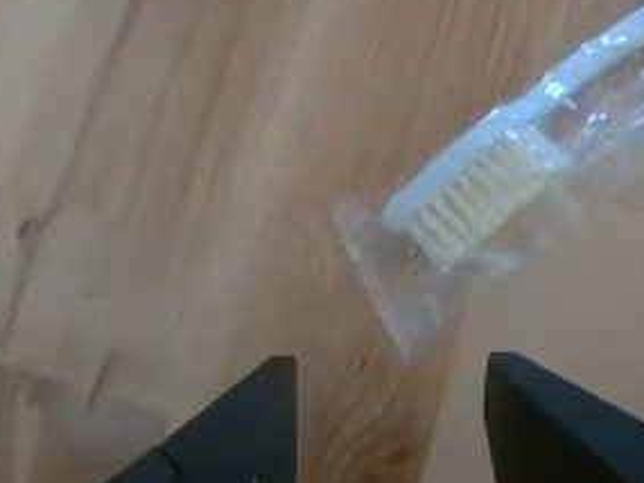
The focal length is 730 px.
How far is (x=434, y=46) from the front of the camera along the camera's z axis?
142 mm

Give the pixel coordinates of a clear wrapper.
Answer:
(509, 181)

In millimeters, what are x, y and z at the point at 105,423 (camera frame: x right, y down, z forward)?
(-37, 31, 126)

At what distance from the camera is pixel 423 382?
12.8 centimetres

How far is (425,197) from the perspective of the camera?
0.443 ft

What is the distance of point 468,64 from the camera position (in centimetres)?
14.2

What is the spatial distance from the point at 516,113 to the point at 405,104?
0.069 feet

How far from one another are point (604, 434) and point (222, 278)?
7.4cm

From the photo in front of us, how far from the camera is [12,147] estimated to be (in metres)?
0.137

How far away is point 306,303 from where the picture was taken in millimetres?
131

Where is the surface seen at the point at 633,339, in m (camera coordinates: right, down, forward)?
(0.056, 0.018, 0.130)

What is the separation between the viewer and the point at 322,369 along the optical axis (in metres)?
0.128

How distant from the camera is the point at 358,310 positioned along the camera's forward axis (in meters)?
0.131

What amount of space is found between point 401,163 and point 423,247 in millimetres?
16

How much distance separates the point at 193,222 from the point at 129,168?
0.052ft
